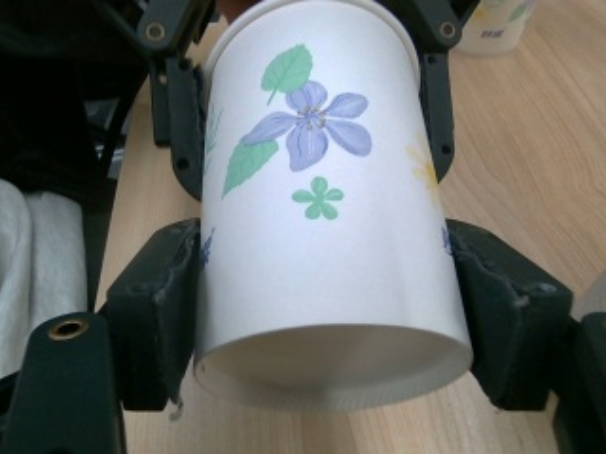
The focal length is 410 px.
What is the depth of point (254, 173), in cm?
7.4
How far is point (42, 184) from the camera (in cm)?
33.7
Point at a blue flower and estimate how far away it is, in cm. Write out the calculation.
Location: (315, 123)
Opposite edges: (242, 140), (362, 112)
Size in pixels = √((362 − 242)² + (140 − 112)²) = 123 px
True size ≈ 2.3 cm
Distance = focal length × true size / size in pixels = 410 × 2.3 / 123 = 7.7 cm
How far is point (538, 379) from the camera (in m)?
0.067
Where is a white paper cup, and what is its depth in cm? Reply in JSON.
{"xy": [332, 328], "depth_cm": 5.9}
